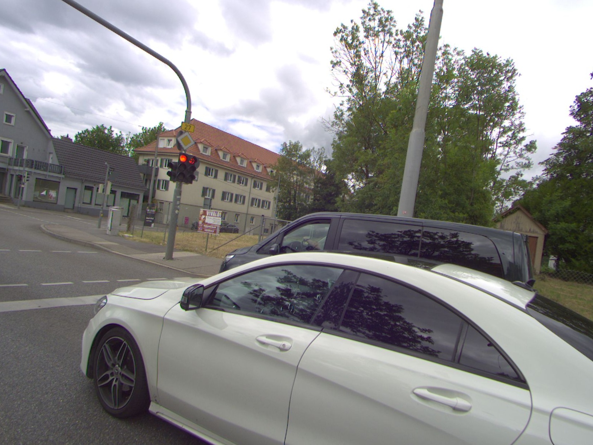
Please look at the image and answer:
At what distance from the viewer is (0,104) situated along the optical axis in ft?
121

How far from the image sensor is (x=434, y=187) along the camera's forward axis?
38.9 ft

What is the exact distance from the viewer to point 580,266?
1908cm

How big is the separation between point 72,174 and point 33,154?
15.3ft

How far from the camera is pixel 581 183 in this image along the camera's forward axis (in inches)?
776

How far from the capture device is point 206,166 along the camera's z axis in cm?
5281

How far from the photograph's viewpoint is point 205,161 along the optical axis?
51734 mm

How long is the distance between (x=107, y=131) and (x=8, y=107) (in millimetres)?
13783

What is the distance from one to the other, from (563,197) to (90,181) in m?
42.0

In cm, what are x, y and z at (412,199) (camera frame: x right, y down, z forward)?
(302, -56, 935)

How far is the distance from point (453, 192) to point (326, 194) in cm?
3512

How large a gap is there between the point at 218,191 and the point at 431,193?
46.2 metres

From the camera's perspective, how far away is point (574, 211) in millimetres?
19316

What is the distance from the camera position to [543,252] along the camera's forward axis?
20238 mm

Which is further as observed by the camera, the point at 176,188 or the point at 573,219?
the point at 176,188

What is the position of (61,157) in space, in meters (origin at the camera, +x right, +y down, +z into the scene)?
(-24.12, -6.37, 39.23)

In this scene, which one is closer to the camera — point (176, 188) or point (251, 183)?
point (176, 188)

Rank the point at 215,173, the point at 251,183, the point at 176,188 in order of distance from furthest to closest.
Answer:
the point at 251,183
the point at 215,173
the point at 176,188

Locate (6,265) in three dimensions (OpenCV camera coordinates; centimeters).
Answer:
(-603, 87, 797)

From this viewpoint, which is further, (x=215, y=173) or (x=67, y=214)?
(x=215, y=173)

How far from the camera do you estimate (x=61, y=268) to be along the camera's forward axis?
830 centimetres

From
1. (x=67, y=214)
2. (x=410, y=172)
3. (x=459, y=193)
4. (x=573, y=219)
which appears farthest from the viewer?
(x=67, y=214)

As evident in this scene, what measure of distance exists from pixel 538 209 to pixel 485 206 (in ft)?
35.8
